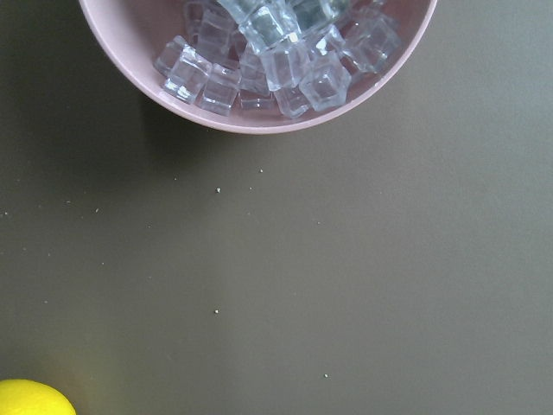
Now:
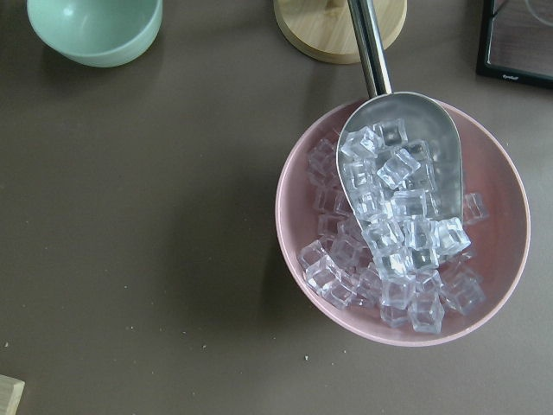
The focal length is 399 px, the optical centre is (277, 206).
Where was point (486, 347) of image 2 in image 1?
[425, 120]
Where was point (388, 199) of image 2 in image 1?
out of view
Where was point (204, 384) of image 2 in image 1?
[112, 250]
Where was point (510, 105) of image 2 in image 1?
out of view
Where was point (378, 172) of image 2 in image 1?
out of view
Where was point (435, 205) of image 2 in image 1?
out of view
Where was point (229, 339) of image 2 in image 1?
[123, 194]
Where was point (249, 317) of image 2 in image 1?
[138, 163]
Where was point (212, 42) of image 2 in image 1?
out of view
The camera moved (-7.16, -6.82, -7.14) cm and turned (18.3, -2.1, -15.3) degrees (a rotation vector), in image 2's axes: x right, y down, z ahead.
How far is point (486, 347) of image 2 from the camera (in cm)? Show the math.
Match in image 1: (425, 120)
Lens distortion: small
Without the rotation = (425, 120) rotated by (-18.3, 2.1, 15.3) degrees = (442, 292)
Shift in y = 292 − 347 = -55 px
Pixels from centre = 292 − 206 = 86 px
Depth = (focal length × move down − pixels from centre × move ahead) ÷ shift = (399 × (-6.82) − 86 × (-7.14)) ÷ (-55) = (-2721.18 − (-614.04)) ÷ (-55) = -2107.14 ÷ (-55) = 38.3 cm
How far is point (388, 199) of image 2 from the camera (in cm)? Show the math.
Match in image 1: out of view, so can't triangulate
Estimated depth ≈ 32.2 cm
